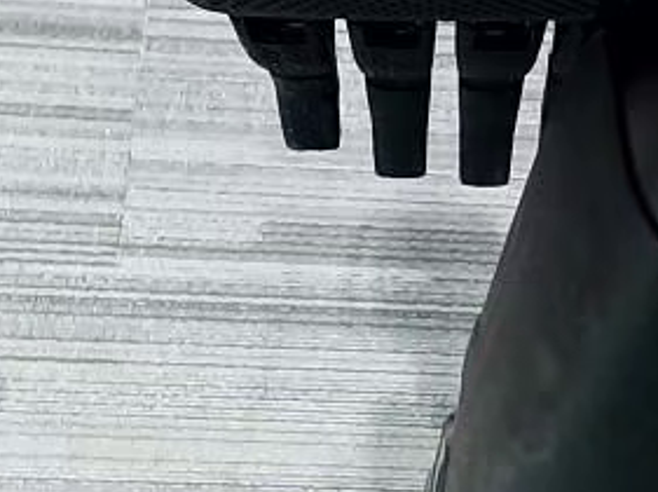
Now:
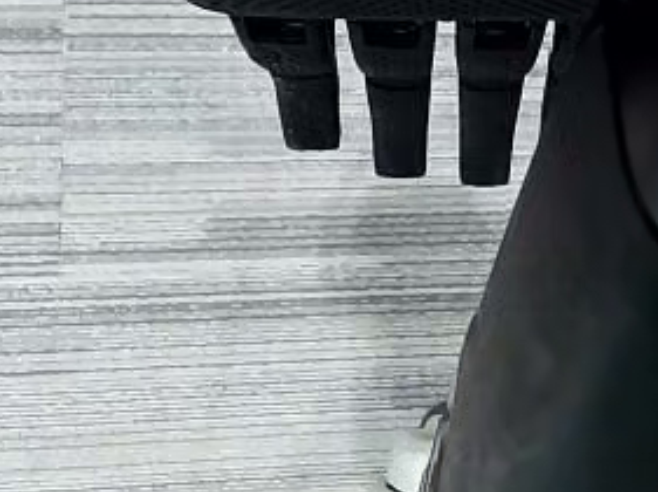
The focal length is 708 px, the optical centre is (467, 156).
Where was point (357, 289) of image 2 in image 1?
[405, 302]
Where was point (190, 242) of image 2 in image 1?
[245, 243]
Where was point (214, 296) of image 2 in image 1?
[263, 298]
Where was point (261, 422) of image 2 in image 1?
[298, 431]
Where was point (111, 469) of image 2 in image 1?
[147, 465]
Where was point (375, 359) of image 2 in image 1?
[418, 375]
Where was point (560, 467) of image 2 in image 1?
on the gripper
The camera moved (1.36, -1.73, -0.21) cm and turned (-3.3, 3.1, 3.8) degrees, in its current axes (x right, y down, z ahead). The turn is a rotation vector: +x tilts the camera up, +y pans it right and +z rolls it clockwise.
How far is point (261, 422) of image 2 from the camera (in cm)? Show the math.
Match in image 1: (298, 431)
Lens distortion: small
Corrected for the turn = (298, 431) rotated by (3.3, -3.1, -3.8) degrees = (278, 400)
Parallax in y = 400 - 422 = -22 px
Pixels from centre = 400 - 156 = 244 px
Depth = (focal length · move down - pixels from centre · move ahead) / parallax = (708 · (-1.73) - 244 · (-0.21)) / (-22) = (-1224.84 - (-51.24)) / (-22) = -1173.6 / (-22) = 53.3 cm
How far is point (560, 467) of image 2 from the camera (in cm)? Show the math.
Match in image 1: it moves with the camera, so can't triangulate
Depth by eye ≈ 7.1 cm
